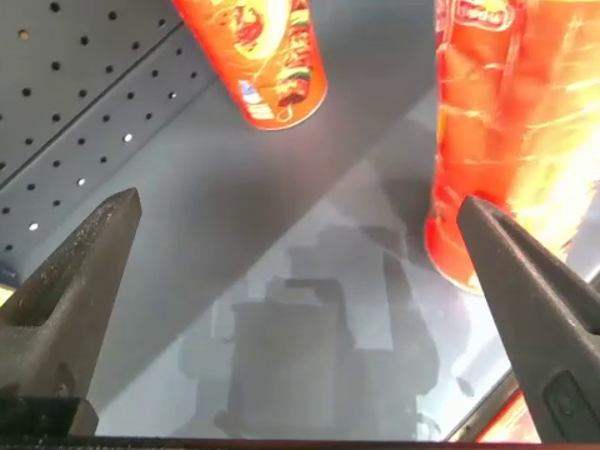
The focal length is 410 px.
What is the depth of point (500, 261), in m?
0.10
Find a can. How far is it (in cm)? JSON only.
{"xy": [256, 36], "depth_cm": 22.8}
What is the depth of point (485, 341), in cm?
18.3
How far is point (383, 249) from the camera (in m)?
0.21
